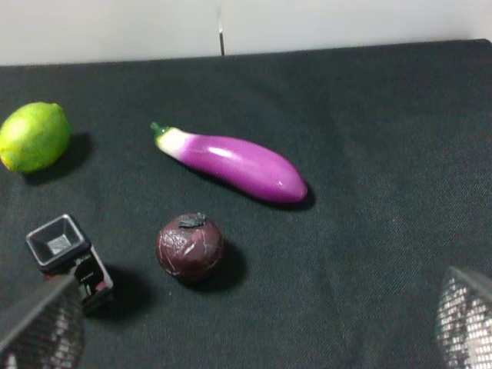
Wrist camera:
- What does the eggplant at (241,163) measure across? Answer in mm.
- 46 mm
